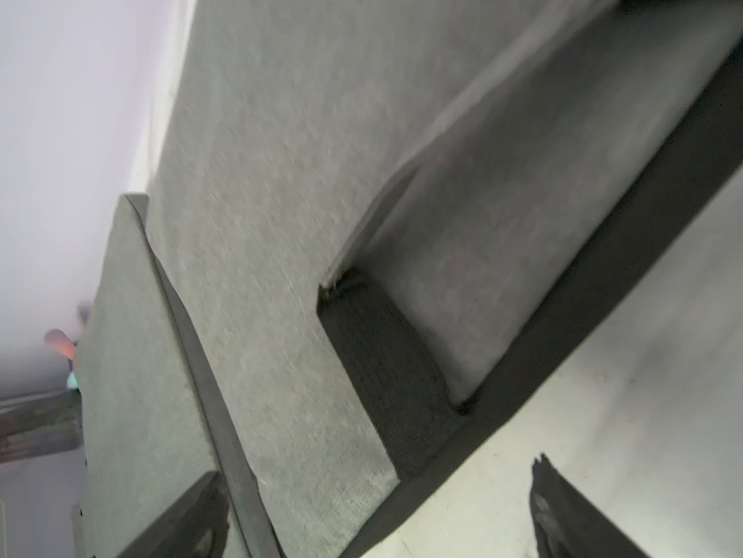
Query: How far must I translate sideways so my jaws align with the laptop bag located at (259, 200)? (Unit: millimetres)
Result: left by 59 millimetres
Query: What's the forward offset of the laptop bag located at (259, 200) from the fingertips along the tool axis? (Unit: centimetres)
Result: 11.4 centimetres
